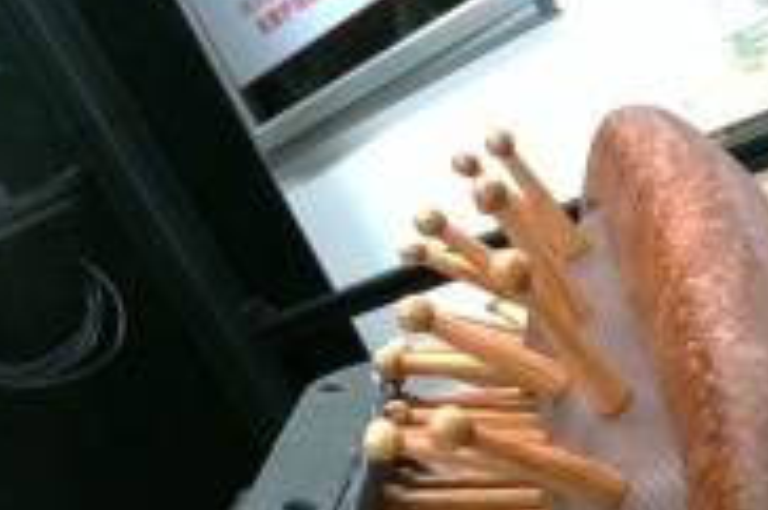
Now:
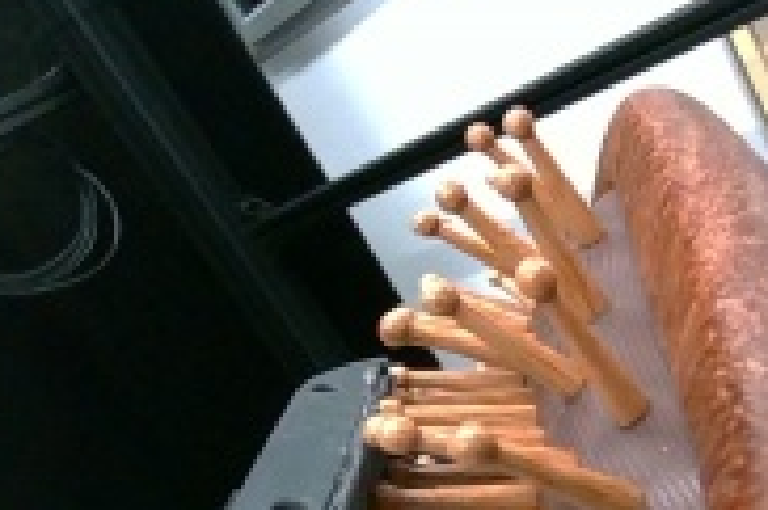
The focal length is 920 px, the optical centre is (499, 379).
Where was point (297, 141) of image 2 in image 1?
[305, 248]
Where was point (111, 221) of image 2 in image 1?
[116, 318]
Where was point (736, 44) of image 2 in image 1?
hidden
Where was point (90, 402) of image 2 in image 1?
[81, 496]
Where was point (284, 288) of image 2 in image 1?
[282, 390]
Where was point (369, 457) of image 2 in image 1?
on the gripper
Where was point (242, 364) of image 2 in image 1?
[234, 462]
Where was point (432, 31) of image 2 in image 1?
[440, 153]
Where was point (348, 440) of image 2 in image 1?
on the gripper
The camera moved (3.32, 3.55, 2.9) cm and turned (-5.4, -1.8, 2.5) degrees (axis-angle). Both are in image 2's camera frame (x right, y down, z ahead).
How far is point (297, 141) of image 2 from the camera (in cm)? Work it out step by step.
Same point in image 1: (305, 248)
Lens distortion: small
With the camera's turn undone = (305, 248) rotated by (5.4, 1.8, -2.5) degrees = (324, 167)
Shift in x = 324 - 297 = 27 px
Pixels from centre = 324 - 499 = -175 px
Depth = (focal length × move right - pixels from centre × move ahead) / shift = (920 × 3.32 - (-175) × 2.9) / 27 = (3054.4 - (-507.5)) / 27 = 3561.9 / 27 = 131.9 cm
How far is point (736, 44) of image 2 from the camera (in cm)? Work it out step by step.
Same point in image 1: hidden, so can't triangulate
Estimated depth ≈ 121.7 cm
